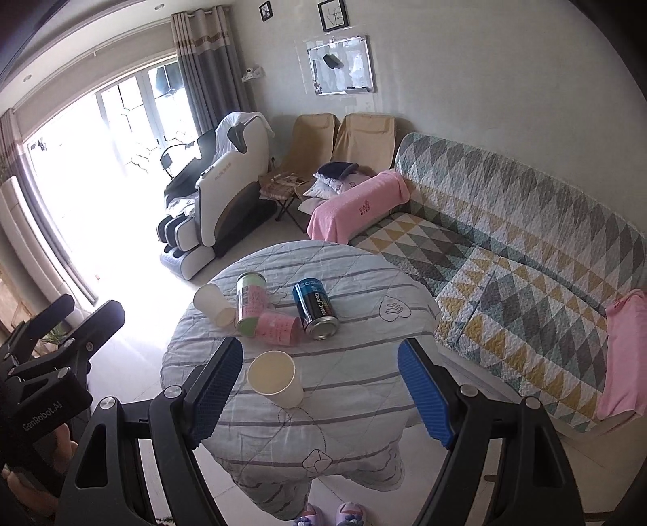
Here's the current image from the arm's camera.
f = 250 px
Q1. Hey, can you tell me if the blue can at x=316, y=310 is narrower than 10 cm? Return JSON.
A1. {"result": true}

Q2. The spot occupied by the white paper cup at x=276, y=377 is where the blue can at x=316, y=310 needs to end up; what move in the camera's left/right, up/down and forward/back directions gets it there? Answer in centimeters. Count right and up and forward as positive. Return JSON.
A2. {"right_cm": -6, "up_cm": -9, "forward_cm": -8}

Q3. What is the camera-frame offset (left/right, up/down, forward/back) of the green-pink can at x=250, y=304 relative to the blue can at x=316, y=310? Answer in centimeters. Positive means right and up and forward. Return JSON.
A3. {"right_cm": -13, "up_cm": 1, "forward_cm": 3}

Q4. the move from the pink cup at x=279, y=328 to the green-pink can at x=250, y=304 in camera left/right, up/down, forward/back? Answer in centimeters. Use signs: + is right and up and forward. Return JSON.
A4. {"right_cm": -6, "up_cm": 4, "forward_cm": 4}

